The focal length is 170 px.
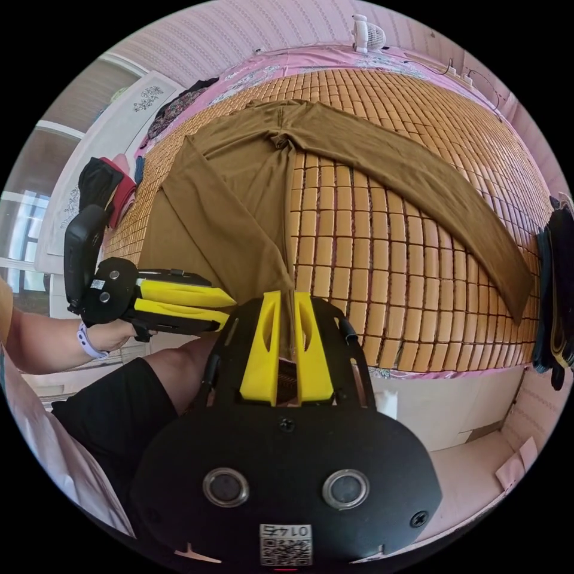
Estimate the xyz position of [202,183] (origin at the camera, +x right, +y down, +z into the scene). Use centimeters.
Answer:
(-21.3, -26.7, 32.9)

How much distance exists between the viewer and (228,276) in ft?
0.901

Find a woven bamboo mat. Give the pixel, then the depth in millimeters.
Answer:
(359,281), 212 millimeters

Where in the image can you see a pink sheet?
[311, 60]

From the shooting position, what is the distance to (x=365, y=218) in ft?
0.695

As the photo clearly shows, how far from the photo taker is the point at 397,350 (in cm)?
19.3

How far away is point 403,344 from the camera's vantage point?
18.9 centimetres

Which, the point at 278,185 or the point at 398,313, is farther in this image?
the point at 278,185

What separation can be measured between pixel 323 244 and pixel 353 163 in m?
0.156

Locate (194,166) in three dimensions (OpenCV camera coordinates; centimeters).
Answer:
(-27.3, -36.3, 35.6)

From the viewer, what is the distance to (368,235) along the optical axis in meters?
0.210

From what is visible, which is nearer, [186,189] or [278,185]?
[278,185]

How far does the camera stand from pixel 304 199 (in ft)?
0.792

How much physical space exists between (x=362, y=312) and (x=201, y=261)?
0.298 metres

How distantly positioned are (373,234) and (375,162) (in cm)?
13.9

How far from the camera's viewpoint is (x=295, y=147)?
25.6 cm

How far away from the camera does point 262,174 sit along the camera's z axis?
10.70 inches

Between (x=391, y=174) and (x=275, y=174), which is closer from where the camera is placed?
(x=391, y=174)

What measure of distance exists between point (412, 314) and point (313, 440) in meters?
0.216
